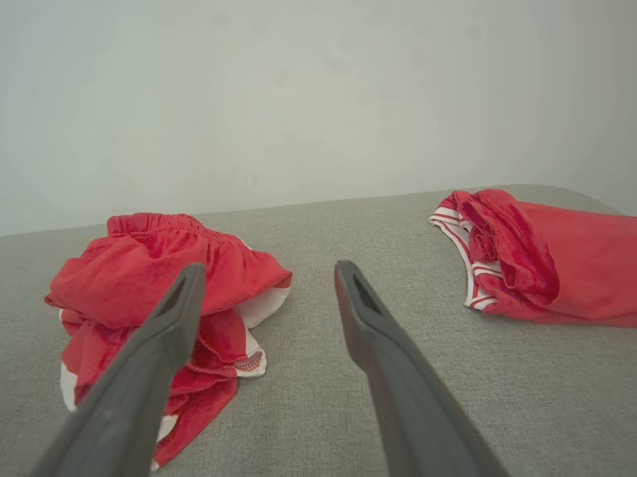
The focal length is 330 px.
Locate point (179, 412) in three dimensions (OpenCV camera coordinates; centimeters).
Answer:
(-8.7, 10.9, 18.6)

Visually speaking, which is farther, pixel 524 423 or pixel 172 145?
pixel 172 145

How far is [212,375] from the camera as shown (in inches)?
7.63

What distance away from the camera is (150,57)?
21.42 inches

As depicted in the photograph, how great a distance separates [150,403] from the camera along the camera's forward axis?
63 mm

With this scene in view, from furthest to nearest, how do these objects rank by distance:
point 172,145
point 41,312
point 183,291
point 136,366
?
point 172,145, point 41,312, point 183,291, point 136,366

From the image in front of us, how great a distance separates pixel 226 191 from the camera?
2.119 ft

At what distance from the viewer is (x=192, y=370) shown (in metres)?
0.188

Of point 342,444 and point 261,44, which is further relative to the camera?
point 261,44

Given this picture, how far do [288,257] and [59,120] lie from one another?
579mm

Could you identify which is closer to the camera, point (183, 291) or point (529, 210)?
point (183, 291)

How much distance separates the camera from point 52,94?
0.559m

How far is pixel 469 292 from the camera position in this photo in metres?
0.267

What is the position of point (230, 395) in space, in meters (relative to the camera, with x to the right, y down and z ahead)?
(-0.057, 0.103, 0.199)

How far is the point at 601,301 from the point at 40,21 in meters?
0.836

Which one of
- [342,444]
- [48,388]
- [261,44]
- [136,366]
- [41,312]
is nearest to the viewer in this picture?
[136,366]

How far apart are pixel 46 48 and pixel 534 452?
82.8 cm

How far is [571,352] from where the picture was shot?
21.8 centimetres

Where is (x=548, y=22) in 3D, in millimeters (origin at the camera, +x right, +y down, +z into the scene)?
(345, -325, 532)

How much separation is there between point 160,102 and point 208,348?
21.13 inches

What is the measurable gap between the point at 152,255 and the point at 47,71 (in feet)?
2.004

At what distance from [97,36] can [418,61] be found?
0.540m

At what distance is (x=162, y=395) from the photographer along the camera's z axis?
69mm
